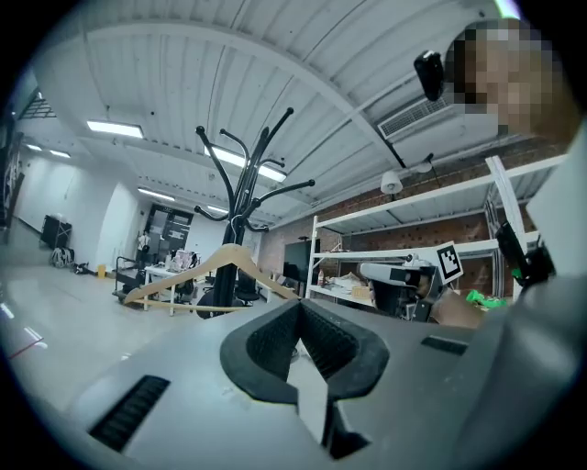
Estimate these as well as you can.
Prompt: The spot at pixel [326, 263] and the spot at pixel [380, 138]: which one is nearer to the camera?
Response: the spot at pixel [380, 138]

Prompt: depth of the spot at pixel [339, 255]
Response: ~1.47 meters

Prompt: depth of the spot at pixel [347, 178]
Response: ~2.37 meters

